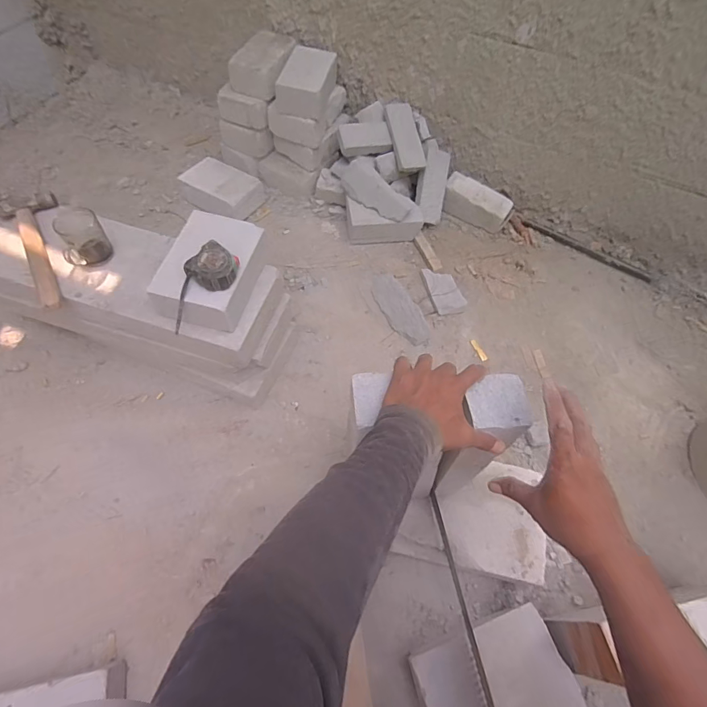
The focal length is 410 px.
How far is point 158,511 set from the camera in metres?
0.787

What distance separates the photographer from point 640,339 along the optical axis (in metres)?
1.072

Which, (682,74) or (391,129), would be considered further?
(391,129)

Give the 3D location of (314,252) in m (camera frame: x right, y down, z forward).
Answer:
(-0.108, -0.278, 1.133)

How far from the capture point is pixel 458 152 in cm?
120.1

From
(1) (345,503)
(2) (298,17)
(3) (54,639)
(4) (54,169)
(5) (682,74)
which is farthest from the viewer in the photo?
(4) (54,169)

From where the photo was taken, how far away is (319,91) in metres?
1.028

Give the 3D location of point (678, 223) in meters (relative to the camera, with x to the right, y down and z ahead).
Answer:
(0.875, -0.351, 1.125)

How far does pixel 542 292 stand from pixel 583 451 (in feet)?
2.587

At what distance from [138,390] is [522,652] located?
87.8cm

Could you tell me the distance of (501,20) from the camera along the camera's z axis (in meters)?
0.935

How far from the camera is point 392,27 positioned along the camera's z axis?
3.358ft

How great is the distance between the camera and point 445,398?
48.8 cm

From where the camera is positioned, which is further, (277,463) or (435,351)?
(435,351)

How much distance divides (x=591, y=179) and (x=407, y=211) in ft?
1.617

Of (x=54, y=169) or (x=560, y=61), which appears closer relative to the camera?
(x=560, y=61)

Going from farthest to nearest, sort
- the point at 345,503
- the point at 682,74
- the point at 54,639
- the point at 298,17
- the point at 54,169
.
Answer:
the point at 54,169
the point at 298,17
the point at 682,74
the point at 54,639
the point at 345,503

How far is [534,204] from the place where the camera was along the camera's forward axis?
1.186 meters

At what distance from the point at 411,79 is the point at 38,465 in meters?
1.261

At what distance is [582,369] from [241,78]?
44.80 inches

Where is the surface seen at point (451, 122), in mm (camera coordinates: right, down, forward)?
(271, -639, 1144)

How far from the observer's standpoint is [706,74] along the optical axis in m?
0.869

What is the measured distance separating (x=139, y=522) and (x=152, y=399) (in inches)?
9.82
